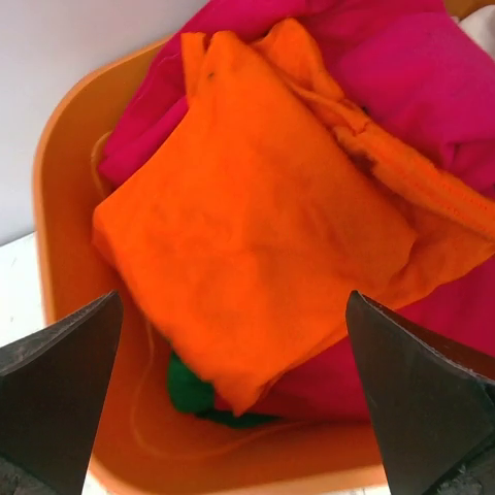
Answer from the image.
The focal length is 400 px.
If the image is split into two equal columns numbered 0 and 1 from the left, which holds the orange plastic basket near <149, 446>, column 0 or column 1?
column 0
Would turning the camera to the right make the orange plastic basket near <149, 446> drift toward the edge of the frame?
yes
